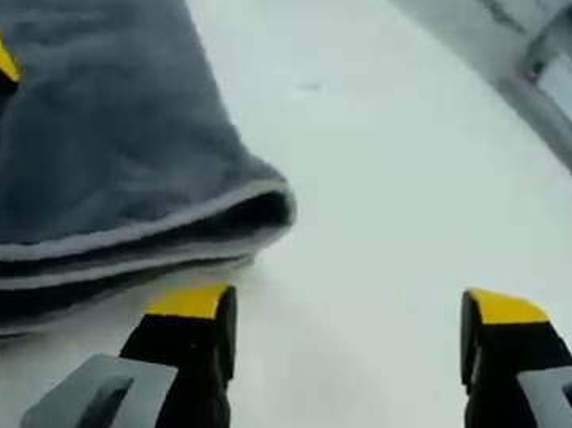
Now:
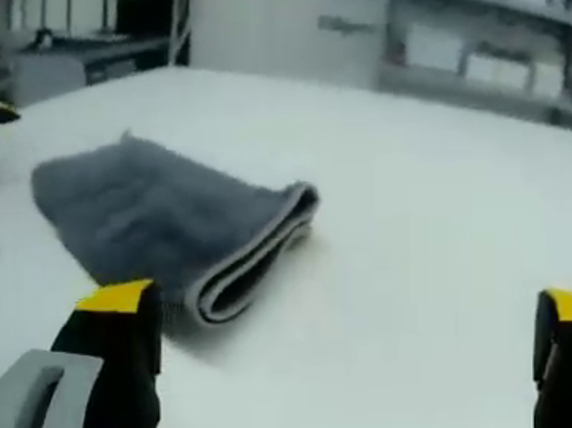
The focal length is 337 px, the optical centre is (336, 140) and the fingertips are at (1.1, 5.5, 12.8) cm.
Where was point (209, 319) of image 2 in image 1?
out of view
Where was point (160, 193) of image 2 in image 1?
[100, 42]
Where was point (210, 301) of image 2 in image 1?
out of view
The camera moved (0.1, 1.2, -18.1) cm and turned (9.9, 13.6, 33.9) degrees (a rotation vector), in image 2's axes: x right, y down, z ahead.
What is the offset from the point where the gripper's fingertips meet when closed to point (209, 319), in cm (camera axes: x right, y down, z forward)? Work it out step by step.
In image 1: out of view, so can't triangulate
Estimated depth ≈ 17.8 cm
Right of the camera ≈ -8.0 cm
Down from the camera ≈ 11.2 cm
Offset = (right, down, depth) - fingertips = (-8.0, 11.2, 17.8) - (1.1, 5.5, 12.8) = (-9.1, 5.7, 5.0) cm
Between the fingers? no
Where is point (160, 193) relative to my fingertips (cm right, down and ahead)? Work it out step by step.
In image 1: (100, 42)
Lens distortion: too large to triangulate
Estimated depth ≈ 29.5 cm
Right of the camera ≈ -17.3 cm
Down from the camera ≈ 5.2 cm
Offset = (right, down, depth) - fingertips = (-17.3, 5.2, 29.5) - (1.1, 5.5, 12.8) = (-18.4, -0.3, 16.7) cm
Between the fingers? no
